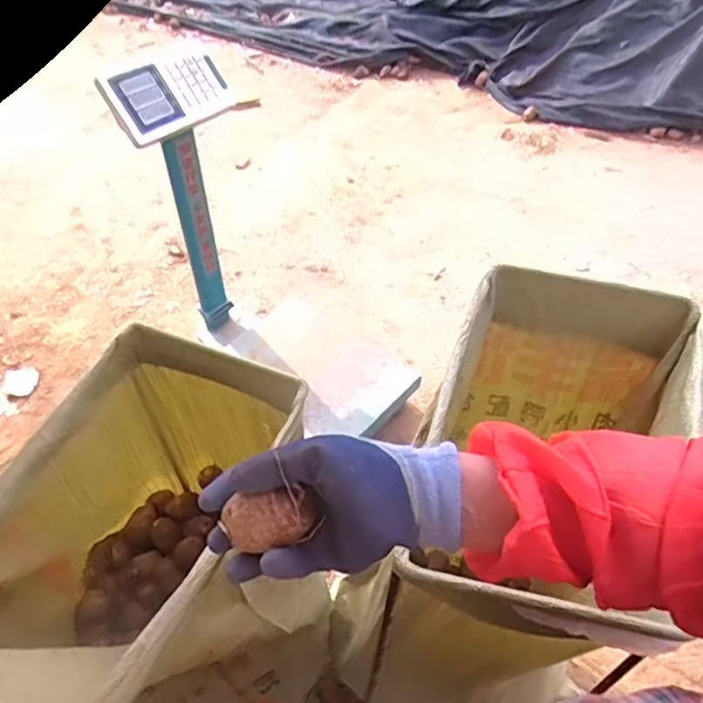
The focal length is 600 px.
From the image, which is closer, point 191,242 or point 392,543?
point 392,543

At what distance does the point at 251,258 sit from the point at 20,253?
799 mm

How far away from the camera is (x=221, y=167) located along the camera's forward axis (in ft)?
7.80

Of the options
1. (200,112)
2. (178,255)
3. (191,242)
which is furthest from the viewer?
(178,255)

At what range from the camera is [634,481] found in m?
0.34

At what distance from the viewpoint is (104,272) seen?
6.509ft

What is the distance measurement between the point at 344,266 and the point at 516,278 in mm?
1359

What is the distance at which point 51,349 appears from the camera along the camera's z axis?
5.800 feet

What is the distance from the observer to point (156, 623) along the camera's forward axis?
50.8cm

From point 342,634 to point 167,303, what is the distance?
119.7cm

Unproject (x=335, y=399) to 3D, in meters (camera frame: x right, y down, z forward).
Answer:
(-0.040, 0.116, 1.459)

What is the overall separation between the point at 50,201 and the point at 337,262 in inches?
43.96

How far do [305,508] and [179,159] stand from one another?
1.15 metres

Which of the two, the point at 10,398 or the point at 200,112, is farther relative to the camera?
the point at 10,398

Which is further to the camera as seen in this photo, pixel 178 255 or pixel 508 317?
pixel 178 255

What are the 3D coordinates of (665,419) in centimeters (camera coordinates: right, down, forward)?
(34.9, 7.6, 66.2)

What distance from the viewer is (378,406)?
1.45m

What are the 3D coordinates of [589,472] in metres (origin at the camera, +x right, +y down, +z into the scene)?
(0.140, 0.071, 0.350)

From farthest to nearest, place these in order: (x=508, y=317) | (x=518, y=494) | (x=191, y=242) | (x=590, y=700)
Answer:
(x=191, y=242) → (x=508, y=317) → (x=590, y=700) → (x=518, y=494)

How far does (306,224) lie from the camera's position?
2165 mm

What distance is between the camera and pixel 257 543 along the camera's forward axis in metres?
0.38

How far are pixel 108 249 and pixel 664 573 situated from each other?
205.0 centimetres

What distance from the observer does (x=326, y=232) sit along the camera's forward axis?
2.16 m
